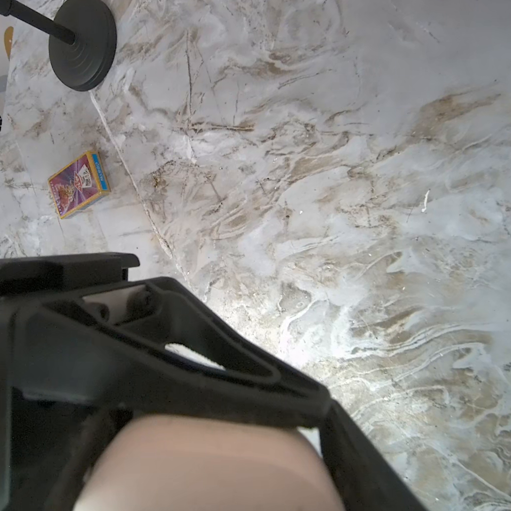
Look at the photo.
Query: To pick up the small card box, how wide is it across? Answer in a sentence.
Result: Edge to edge, the small card box spans 6.4 cm.
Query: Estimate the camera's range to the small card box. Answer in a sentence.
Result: The camera sees the small card box at a depth of 46.2 cm.
